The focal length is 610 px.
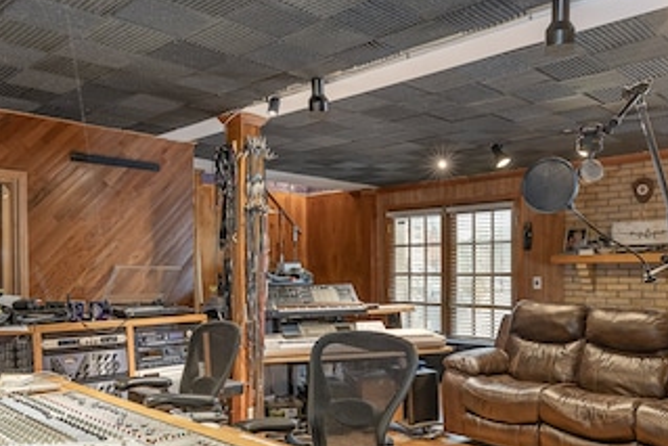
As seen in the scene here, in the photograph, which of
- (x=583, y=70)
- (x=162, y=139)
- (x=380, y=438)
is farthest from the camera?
(x=162, y=139)

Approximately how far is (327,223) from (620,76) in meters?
5.73

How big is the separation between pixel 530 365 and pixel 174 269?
3.36m

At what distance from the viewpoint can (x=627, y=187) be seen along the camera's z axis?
261 inches

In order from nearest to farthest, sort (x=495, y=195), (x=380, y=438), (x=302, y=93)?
(x=380, y=438) → (x=302, y=93) → (x=495, y=195)

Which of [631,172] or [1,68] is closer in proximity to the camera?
[1,68]

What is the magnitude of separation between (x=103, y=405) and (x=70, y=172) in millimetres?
3781

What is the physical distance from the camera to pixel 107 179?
548 cm

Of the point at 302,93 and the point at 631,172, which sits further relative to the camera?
the point at 631,172

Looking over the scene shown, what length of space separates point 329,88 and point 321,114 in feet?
0.71

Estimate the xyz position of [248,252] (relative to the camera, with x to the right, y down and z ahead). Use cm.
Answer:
(-71, 26, 512)

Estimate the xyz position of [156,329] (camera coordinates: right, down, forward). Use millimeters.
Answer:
(-1413, 864, 4841)

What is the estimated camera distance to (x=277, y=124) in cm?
565

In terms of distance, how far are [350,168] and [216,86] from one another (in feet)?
10.5

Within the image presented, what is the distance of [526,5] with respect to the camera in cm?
324

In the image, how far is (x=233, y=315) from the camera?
198 inches

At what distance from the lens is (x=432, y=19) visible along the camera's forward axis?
345 cm

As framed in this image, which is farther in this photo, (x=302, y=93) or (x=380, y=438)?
(x=302, y=93)

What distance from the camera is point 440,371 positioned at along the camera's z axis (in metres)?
5.40

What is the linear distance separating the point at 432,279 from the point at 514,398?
12.9ft

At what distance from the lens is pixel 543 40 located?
358 centimetres

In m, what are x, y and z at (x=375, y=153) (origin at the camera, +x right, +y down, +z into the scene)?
(0.46, -0.72, 6.73)

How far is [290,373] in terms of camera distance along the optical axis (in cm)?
525
